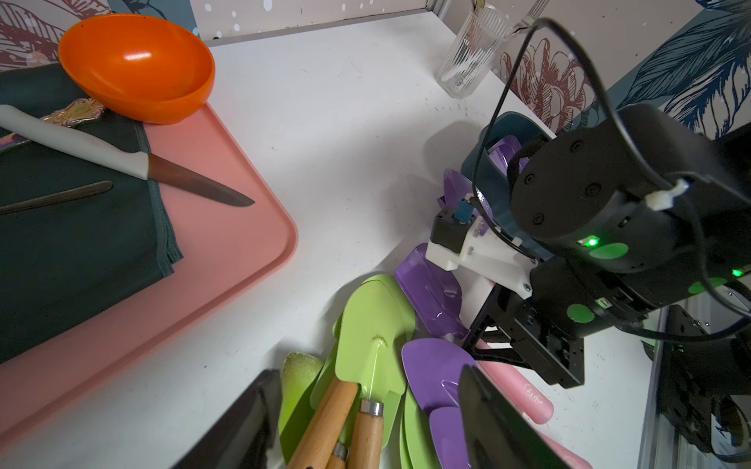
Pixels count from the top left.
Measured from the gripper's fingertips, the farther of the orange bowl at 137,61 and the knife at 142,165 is the orange bowl.
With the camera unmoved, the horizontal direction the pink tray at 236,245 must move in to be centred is right.
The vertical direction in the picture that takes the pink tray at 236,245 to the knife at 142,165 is up.
